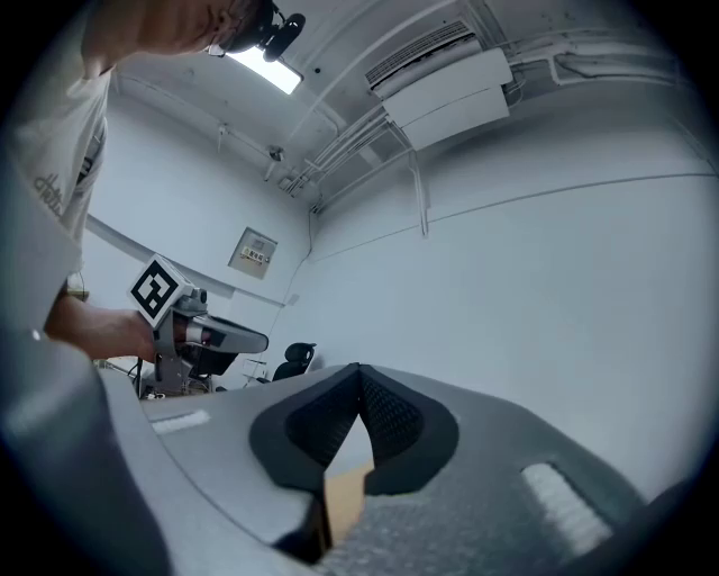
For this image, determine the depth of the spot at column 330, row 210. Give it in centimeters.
235.1 cm
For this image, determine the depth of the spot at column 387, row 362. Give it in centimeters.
92.8 cm
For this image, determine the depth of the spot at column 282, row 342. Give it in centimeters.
178.7 cm
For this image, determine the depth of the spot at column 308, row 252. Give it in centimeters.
234.1 cm
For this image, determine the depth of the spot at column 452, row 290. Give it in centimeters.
82.3 cm
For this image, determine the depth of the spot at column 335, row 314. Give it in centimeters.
141.8 cm
